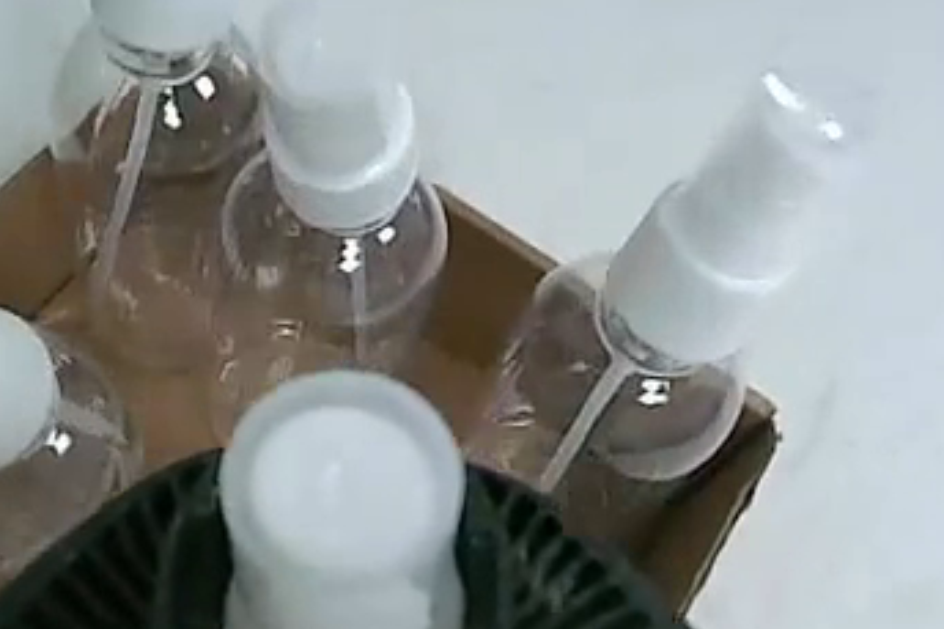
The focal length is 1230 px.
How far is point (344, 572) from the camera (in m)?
0.117
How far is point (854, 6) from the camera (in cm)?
38.0
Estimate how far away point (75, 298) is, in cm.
29.8
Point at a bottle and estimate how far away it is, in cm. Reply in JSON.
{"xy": [330, 221], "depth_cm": 18.9}
